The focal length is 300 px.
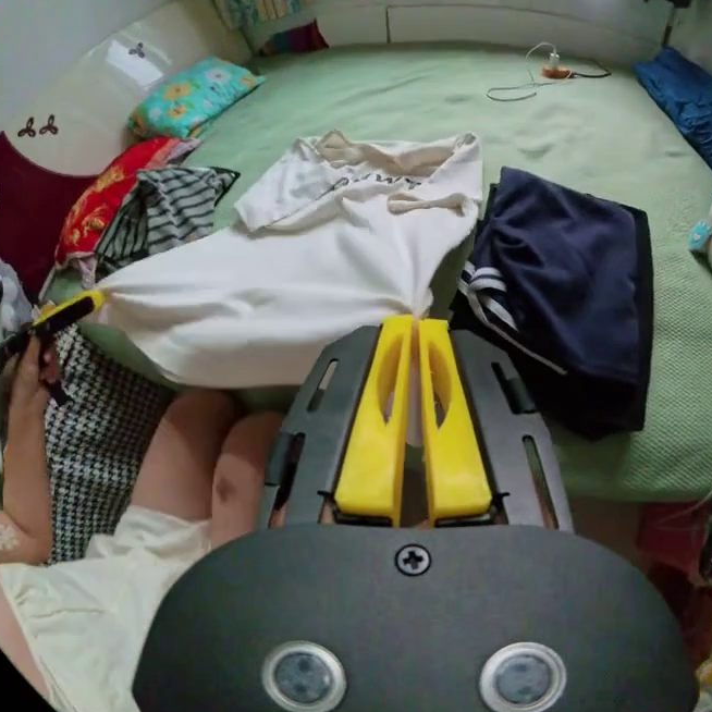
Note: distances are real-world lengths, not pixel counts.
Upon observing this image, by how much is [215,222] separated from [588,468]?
978 millimetres

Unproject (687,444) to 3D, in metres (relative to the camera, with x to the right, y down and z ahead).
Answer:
(0.507, 0.162, 0.276)

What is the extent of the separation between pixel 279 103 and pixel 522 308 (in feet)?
4.27

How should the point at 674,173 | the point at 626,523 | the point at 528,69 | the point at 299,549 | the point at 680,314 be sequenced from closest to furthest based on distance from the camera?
the point at 299,549
the point at 680,314
the point at 674,173
the point at 626,523
the point at 528,69

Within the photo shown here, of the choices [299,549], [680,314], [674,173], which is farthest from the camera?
[674,173]

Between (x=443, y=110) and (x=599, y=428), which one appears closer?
(x=599, y=428)

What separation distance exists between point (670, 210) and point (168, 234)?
1241 mm

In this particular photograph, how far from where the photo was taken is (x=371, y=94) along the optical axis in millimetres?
860

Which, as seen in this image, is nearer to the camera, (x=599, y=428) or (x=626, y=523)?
(x=599, y=428)

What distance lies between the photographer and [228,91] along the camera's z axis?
1094 mm

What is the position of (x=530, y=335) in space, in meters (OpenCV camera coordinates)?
(0.221, -0.024, 0.344)

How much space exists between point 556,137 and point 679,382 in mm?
700

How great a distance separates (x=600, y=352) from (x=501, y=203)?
0.27 m

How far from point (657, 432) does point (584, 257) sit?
1.003 feet

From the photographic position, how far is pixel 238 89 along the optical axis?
1117 millimetres

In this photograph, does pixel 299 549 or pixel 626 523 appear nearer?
pixel 299 549

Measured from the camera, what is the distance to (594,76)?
65.9cm

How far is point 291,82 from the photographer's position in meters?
1.10

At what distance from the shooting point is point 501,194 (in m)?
0.40

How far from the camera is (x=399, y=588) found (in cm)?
4.5

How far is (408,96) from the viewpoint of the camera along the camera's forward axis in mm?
806

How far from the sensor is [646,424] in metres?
0.32

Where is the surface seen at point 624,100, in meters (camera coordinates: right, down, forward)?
(0.951, -0.966, 0.565)
